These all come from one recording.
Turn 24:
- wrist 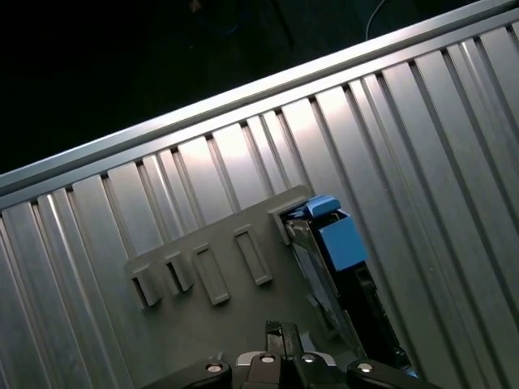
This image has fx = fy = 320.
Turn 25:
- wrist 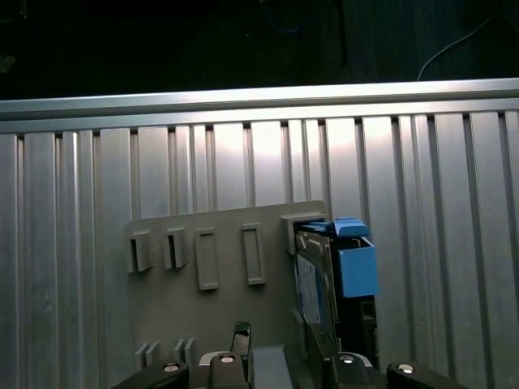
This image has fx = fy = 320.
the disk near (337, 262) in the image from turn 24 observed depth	18.1 cm
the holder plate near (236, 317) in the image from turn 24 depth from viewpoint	32.5 cm
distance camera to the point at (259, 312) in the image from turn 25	32.0 cm
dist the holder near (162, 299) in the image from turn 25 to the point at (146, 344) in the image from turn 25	4.6 cm
